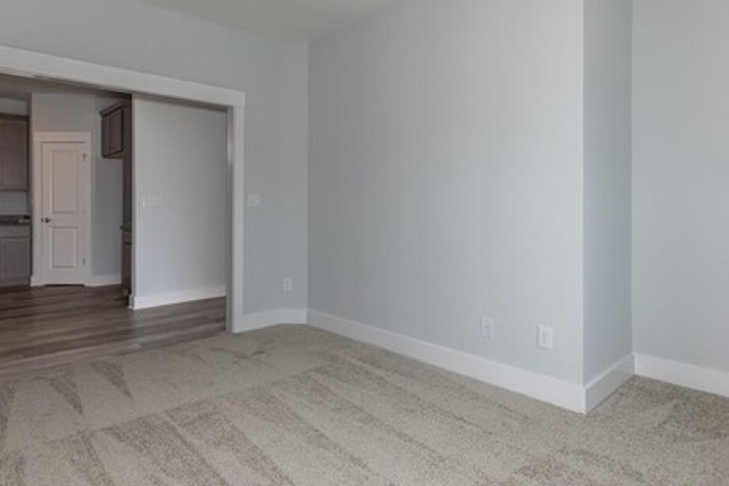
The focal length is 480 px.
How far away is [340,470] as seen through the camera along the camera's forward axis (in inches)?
82.2

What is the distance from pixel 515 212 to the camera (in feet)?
9.42

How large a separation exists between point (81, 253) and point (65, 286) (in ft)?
1.61

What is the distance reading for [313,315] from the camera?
4.49 m

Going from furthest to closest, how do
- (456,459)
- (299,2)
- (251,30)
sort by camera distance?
(251,30) → (299,2) → (456,459)

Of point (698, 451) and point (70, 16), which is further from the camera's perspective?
point (70, 16)

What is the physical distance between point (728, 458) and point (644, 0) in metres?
2.65

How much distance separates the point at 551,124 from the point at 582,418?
1586 millimetres

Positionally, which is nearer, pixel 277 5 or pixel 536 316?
pixel 536 316

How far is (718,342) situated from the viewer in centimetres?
286

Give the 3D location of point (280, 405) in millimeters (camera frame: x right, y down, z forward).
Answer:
(-465, 893, 2734)

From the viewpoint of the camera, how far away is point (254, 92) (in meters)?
4.23

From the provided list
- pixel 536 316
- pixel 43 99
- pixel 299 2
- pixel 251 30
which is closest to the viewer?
pixel 536 316

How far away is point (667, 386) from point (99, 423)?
10.7 feet

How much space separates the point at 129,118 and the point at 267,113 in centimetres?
245

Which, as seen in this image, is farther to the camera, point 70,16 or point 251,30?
point 251,30

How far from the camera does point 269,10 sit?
3.61 meters

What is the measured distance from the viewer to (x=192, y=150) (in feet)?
18.9

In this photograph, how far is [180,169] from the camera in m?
5.66

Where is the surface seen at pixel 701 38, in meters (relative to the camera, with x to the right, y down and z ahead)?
(2.01, -1.22, 2.78)

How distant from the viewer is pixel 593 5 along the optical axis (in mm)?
2584

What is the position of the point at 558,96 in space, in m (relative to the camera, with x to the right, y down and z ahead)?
(1.08, -0.82, 2.61)

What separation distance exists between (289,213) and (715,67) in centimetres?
337
